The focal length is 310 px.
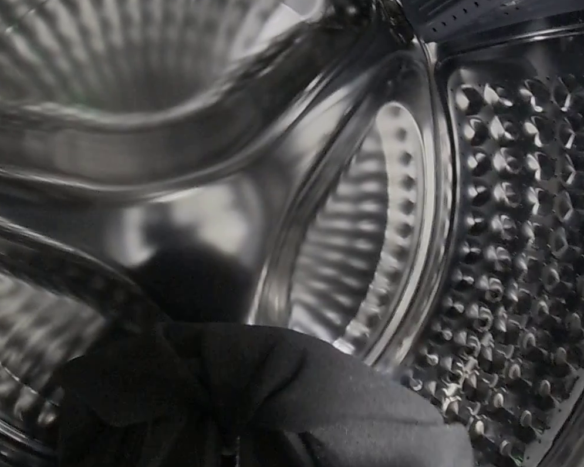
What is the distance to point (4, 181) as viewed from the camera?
0.12 metres

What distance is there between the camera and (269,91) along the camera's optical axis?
188mm

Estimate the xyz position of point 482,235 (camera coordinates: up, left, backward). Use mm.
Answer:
(-1, -170, -257)

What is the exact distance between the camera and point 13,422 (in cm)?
14.4

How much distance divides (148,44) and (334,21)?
14.5 cm

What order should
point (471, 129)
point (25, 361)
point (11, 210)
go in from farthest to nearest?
point (471, 129), point (25, 361), point (11, 210)

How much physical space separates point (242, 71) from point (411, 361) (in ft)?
0.95

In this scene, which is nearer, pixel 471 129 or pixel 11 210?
pixel 11 210

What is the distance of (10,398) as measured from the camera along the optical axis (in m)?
0.15

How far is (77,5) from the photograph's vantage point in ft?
0.45

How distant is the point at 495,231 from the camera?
0.24 metres

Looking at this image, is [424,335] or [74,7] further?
[424,335]

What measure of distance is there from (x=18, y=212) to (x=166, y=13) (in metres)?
0.16

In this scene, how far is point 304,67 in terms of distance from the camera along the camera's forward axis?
0.660 feet

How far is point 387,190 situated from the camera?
27.6 centimetres

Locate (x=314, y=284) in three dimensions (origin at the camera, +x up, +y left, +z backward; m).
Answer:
(-0.037, -0.017, -0.222)

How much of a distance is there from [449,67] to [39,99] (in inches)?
12.16
